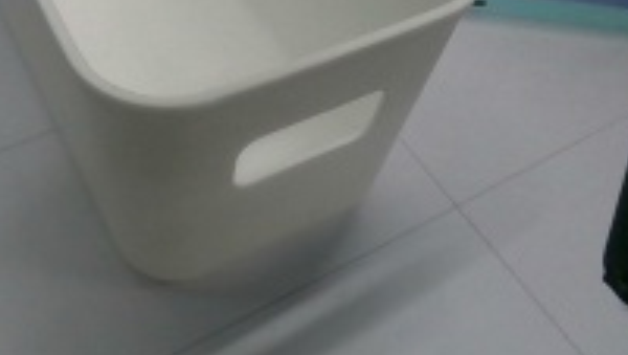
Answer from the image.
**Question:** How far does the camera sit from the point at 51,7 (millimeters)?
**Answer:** 134 mm

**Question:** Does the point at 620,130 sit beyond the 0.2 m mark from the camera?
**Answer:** yes

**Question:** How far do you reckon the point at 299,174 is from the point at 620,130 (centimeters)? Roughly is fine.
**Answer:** 15 cm

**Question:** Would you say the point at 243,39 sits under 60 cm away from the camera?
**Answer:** yes

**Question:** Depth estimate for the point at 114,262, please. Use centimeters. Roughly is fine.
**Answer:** 21 cm

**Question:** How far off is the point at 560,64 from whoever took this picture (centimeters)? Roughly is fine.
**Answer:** 28 cm

